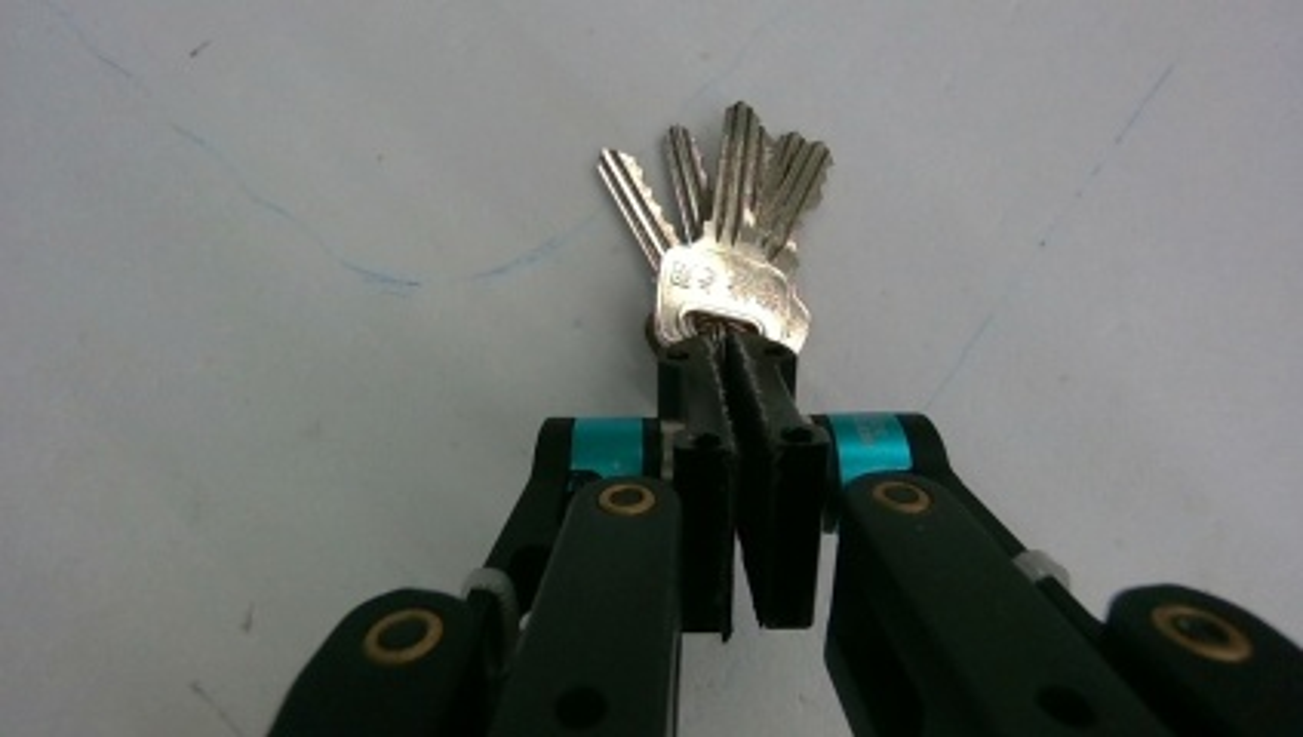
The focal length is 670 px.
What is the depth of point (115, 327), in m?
0.112
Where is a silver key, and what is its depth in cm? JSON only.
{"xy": [616, 164], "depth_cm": 12.6}
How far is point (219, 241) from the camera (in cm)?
11.6
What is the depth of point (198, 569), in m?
0.106
